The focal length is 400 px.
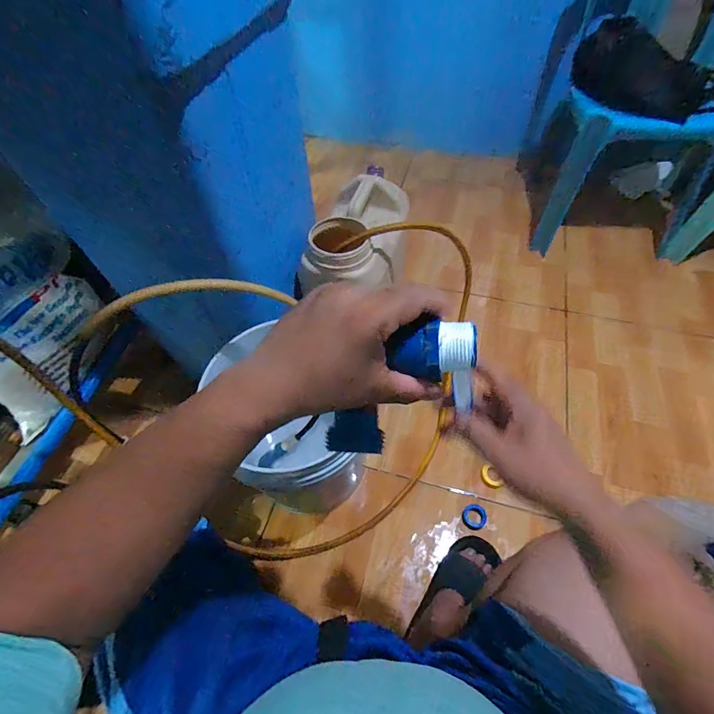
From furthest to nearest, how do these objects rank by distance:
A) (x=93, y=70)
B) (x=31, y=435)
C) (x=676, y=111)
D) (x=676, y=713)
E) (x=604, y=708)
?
(x=676, y=111) > (x=31, y=435) > (x=93, y=70) > (x=604, y=708) > (x=676, y=713)

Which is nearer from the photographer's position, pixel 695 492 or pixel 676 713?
pixel 676 713

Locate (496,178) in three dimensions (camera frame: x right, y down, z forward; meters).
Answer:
(0.501, -0.640, 1.426)

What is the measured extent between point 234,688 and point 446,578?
18.33 inches

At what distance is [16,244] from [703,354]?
1527 millimetres

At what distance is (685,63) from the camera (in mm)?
1044

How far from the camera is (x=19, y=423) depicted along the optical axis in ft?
2.414

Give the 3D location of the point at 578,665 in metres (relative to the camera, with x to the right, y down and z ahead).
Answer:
(0.207, 0.288, 0.371)

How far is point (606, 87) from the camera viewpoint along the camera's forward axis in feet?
3.767

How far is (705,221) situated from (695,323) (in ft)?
0.914

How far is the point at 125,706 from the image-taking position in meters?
0.360

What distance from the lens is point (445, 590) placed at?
687 millimetres

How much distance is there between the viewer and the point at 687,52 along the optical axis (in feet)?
3.517

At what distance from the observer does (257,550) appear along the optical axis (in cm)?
76.0

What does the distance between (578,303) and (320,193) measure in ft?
2.911

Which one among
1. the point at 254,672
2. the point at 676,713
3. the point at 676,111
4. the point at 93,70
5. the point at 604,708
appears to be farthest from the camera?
the point at 676,111

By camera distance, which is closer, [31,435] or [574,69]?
[31,435]

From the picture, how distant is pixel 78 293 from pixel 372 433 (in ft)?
2.260

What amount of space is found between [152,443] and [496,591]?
476 mm

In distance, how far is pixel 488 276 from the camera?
117.5 centimetres

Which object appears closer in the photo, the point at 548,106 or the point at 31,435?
the point at 31,435

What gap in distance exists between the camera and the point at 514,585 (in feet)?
1.635

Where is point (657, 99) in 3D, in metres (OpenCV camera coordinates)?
(0.828, -0.708, 1.095)
